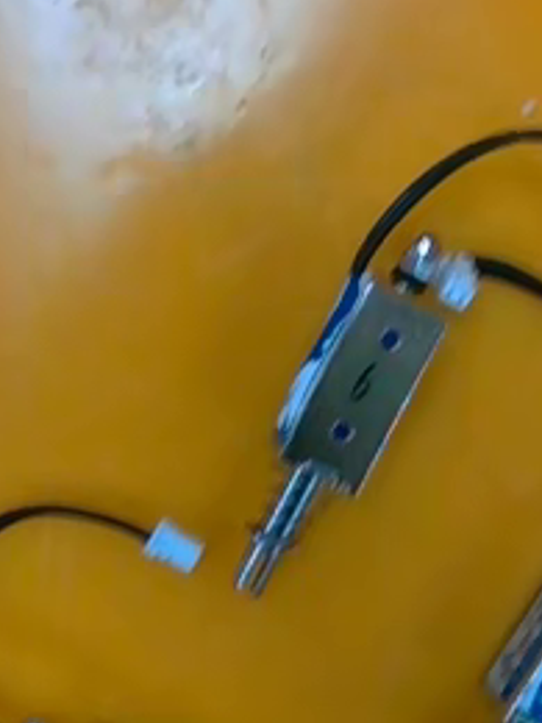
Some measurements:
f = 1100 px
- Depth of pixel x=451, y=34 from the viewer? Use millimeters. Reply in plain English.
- Looking through the camera, pixel x=451, y=34 is about 169 mm away.
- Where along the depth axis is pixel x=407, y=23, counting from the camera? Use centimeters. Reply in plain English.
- In this image, the depth of pixel x=407, y=23 is roughly 16.9 cm.
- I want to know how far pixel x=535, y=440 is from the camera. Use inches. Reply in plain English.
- Looking through the camera, pixel x=535, y=440 is about 7.0 in away.
